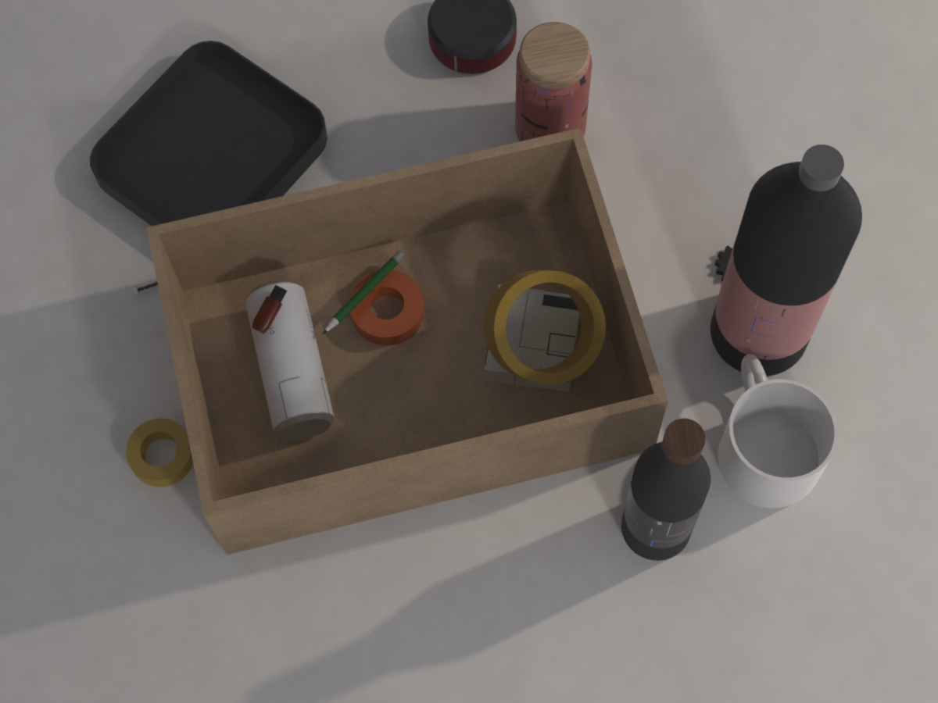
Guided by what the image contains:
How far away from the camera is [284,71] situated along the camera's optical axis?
158.0 centimetres

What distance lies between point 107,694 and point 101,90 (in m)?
0.58

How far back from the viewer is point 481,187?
1.45 m

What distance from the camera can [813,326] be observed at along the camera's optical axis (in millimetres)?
1382

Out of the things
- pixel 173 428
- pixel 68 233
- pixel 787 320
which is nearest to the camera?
pixel 787 320

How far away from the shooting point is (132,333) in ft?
4.85

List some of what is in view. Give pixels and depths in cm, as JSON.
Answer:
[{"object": "pen", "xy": [365, 290], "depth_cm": 144.9}, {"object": "bottle", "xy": [785, 261], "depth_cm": 124.0}]

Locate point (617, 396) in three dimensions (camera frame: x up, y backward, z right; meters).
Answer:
(-0.040, -1.445, 0.131)

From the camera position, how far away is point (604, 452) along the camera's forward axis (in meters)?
1.40

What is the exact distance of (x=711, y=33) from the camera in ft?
5.21

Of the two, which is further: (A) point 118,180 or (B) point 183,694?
(A) point 118,180

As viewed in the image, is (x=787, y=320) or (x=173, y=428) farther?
(x=173, y=428)

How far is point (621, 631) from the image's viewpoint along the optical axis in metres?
1.37

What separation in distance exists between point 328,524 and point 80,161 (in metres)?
0.44

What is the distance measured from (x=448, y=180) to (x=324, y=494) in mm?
300

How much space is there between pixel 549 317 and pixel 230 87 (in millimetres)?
394

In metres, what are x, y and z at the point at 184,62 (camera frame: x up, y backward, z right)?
(0.276, -1.570, -0.273)

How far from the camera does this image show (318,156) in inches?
60.75
